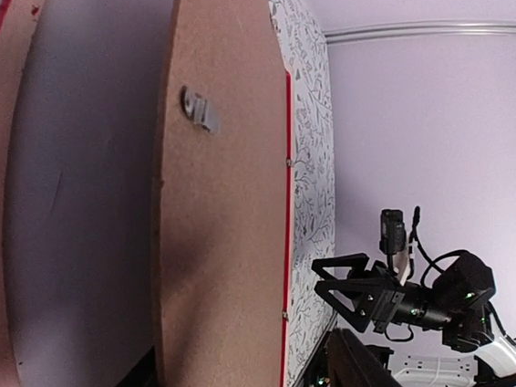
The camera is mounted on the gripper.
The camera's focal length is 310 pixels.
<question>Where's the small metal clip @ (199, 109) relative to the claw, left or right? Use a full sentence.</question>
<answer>Horizontally, the small metal clip @ (199, 109) is offset from the gripper to the left.</answer>
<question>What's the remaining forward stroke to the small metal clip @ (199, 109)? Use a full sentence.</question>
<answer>In the gripper's forward direction, the gap from the tips to the small metal clip @ (199, 109) measures 4.0cm.</answer>
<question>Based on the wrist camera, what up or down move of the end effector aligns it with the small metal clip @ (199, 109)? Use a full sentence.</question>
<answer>In the end effector frame, the vertical misalignment between the approach axis and the small metal clip @ (199, 109) is 6.7cm up.</answer>
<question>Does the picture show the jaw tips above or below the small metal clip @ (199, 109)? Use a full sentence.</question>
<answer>The jaw tips appear below the small metal clip @ (199, 109) in the picture.</answer>
